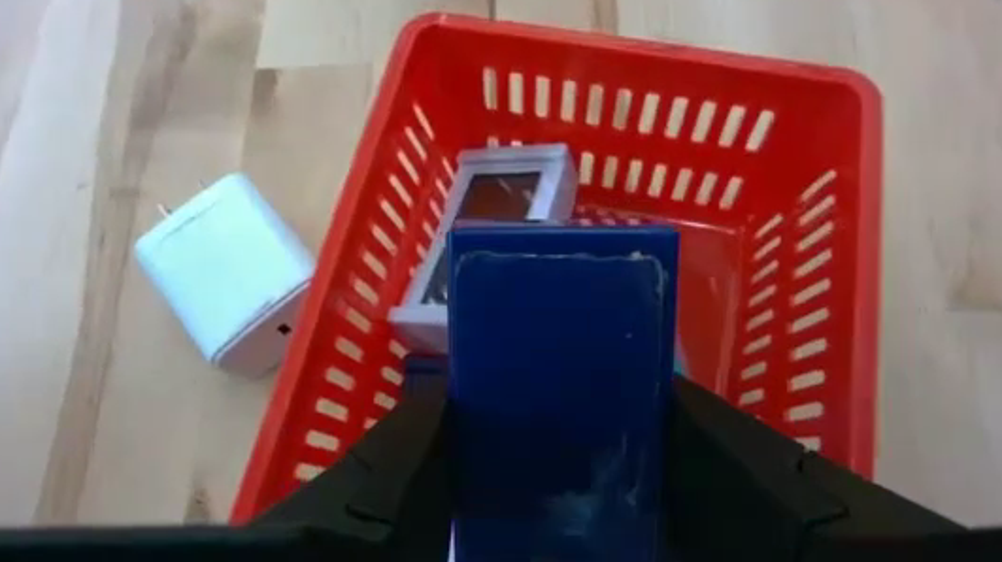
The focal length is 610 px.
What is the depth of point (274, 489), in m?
0.118
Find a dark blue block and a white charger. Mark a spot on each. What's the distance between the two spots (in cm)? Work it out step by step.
Dark blue block: pixel (561, 287), depth ≈ 8.7 cm
White charger: pixel (225, 257), depth ≈ 16.5 cm
Difference across the image ≈ 8.4 cm
Depth difference = 16.5 − 8.7 = 7.8 cm
Straight-line distance = √(difference across the image² + depth difference²) = √(8.4² + 7.8²) = 11.5 cm
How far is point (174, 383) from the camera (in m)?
0.182
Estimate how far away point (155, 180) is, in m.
0.206
